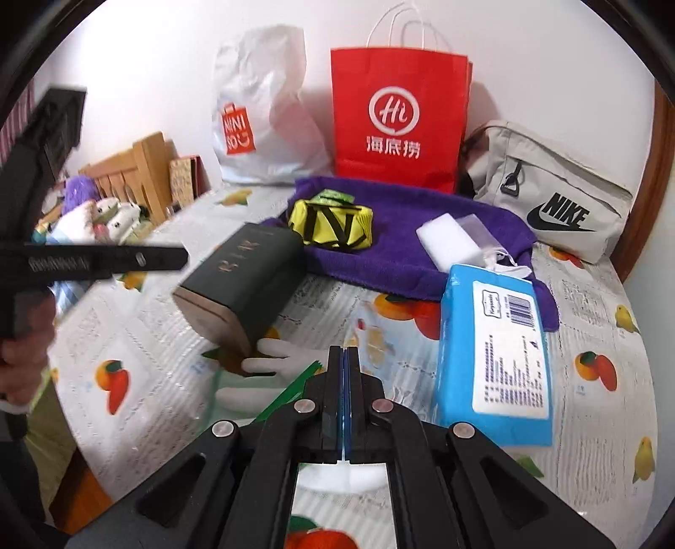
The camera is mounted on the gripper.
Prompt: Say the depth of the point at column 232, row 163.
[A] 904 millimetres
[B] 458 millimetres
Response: B

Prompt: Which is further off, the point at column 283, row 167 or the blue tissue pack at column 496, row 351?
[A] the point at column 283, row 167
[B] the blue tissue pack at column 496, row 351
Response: A

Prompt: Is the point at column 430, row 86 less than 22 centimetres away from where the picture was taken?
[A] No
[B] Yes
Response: A

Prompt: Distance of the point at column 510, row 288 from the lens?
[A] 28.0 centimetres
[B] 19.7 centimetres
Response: B

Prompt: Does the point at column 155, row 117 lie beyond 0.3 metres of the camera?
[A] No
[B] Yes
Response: B

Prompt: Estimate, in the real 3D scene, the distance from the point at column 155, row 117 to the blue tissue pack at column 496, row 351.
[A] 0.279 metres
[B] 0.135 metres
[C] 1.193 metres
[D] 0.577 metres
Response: C

